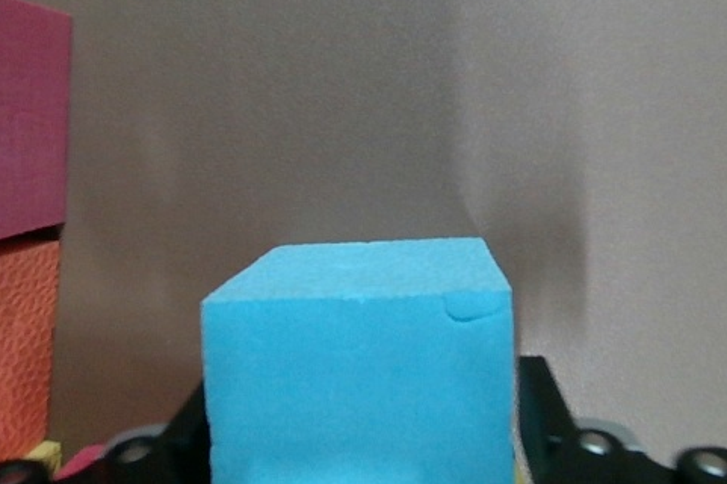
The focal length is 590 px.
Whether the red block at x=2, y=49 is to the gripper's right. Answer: no
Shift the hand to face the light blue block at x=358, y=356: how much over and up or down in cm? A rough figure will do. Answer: 0 cm to the left, then 3 cm up
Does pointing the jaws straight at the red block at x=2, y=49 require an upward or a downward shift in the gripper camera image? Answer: up
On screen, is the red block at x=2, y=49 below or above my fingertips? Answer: above
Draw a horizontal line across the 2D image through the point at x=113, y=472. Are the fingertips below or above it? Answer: above
